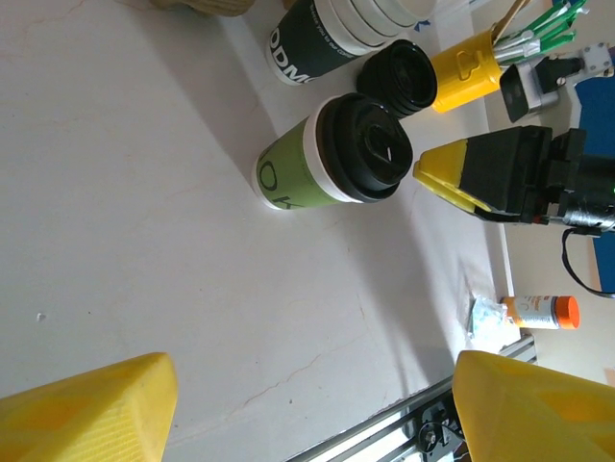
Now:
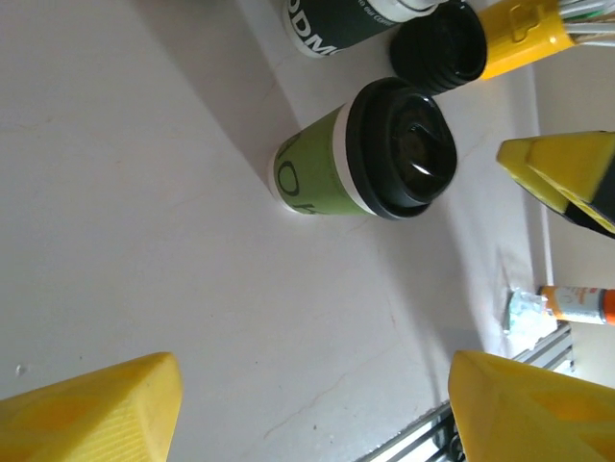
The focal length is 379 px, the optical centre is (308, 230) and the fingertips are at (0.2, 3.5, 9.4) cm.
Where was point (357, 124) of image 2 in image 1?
[329, 125]
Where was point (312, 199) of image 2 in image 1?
[288, 192]
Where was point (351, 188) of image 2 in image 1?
[320, 174]
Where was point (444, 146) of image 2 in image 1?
[401, 143]
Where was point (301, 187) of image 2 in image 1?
[278, 181]
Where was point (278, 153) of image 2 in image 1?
[260, 157]
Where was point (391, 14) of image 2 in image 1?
[351, 49]
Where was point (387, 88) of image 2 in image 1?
[351, 100]
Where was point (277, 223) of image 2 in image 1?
[258, 216]
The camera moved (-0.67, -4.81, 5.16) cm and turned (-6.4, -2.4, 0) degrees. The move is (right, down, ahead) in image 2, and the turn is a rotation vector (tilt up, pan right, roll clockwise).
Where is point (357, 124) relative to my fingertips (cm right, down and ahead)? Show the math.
Same point in image 1: (329, 125)
Lens distortion: small
Without the rotation = (329, 125) rotated by (6.4, 2.4, 0) degrees = (346, 77)
Disparity in y = 77 − 124 = -47 px
Pixels from centre = 77 − 230 = -153 px
Depth = (focal length × move down − pixels from centre × move ahead) / disparity = (379 × (-4.81) − (-153) × 5.16) / (-47) = (-1822.99 − (-789.48)) / (-47) = -1033.51 / (-47) = 22.0 cm
Right of the camera = (x − centre x) × depth / focal length = (357 − 308) × 22.0 / 379 = 2.8 cm
Down from the camera = (y − centre y) × depth / focal length = (124 − 230) × 22.0 / 379 = -6.2 cm
From the fingertips = (right, down, depth) − fingertips = (2.8, -6.2, 22.0) − (0.2, 3.5, 9.4) = (2.6, -9.7, 12.6) cm
Would the fingertips close on that exact spot? no
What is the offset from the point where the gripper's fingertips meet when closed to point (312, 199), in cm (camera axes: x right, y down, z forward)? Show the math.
Same point in image 1: (288, 192)
Lens distortion: small
Without the rotation = (288, 192) rotated by (6.4, 2.4, 0) degrees = (304, 149)
Disparity in y = 149 − 199 = -50 px
Pixels from centre = 149 − 230 = -81 px
Depth = (focal length × move down − pixels from centre × move ahead) / disparity = (379 × (-4.81) − (-81) × 5.16) / (-50) = (-1822.99 − (-417.96)) / (-50) = -1405.03 / (-50) = 28.1 cm
Right of the camera = (x − centre x) × depth / focal length = (312 − 308) × 28.1 / 379 = 0.3 cm
Down from the camera = (y − centre y) × depth / focal length = (199 − 230) × 28.1 / 379 = -2.3 cm
From the fingertips = (right, down, depth) − fingertips = (0.3, -2.3, 28.1) − (0.2, 3.5, 9.4) = (0.1, -5.8, 18.7) cm
Would the fingertips close on that exact spot? no
